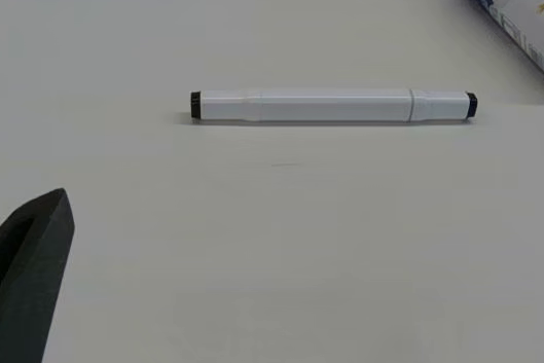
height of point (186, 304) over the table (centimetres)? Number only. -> 0.0
